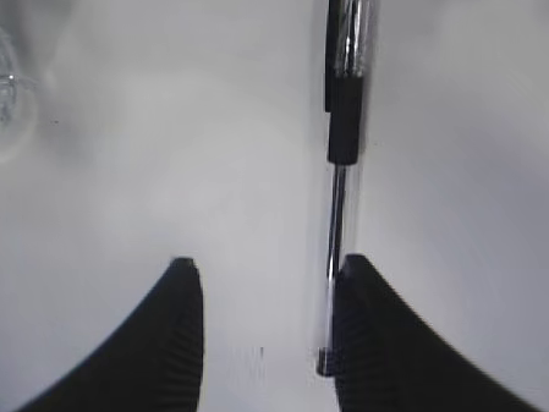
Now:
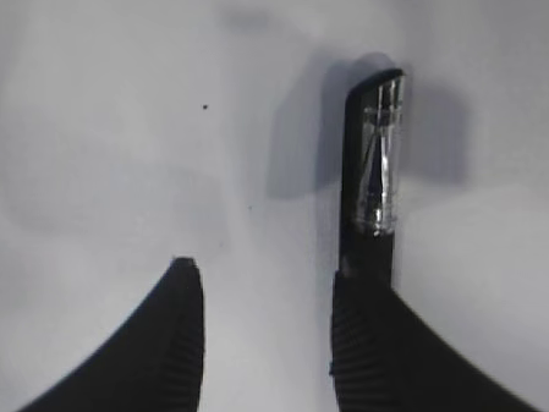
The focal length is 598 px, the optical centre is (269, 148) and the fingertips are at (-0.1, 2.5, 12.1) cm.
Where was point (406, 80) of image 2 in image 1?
out of view
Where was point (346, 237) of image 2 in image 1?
[328, 80]
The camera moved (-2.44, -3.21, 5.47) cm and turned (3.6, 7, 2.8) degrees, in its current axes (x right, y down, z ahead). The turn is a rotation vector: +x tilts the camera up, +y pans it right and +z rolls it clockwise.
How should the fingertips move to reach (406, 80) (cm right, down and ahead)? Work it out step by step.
Same point in image 1: out of view, so can't triangulate
Estimated depth ≈ 14.1 cm
Right of the camera = (x - centre x) * depth / focal length = (406 - 269) * 14.1 / 598 = 3.2 cm
Down from the camera = (y - centre y) * depth / focal length = (80 - 148) * 14.1 / 598 = -1.6 cm
Offset = (right, down, depth) - fingertips = (3.2, -1.6, 14.1) - (-0.1, 2.5, 12.1) = (3.3, -4.1, 2.0) cm
If I closed now, would that point be between the fingertips? no
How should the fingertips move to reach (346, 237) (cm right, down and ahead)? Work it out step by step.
Same point in image 1: (328, 80)
Lens distortion: small
Without the rotation = (328, 80) rotated by (-3.6, -7, -2.8) degrees = (252, 117)
Disparity in y = 117 - 237 = -120 px
Pixels from centre = 117 - 148 = -31 px
Depth = (focal length * move down - pixels from centre * move ahead) / disparity = (598 * (-3.21) - (-31) * 5.47) / (-120) = (-1919.58 - (-169.57)) / (-120) = -1750.01 / (-120) = 14.6 cm
Right of the camera = (x - centre x) * depth / focal length = (346 - 269) * 14.6 / 598 = 1.9 cm
Down from the camera = (y - centre y) * depth / focal length = (237 - 148) * 14.6 / 598 = 2.2 cm
Offset = (right, down, depth) - fingertips = (1.9, 2.2, 14.6) - (-0.1, 2.5, 12.1) = (2.0, -0.3, 2.5) cm
If I closed now, would that point be between the fingertips? no
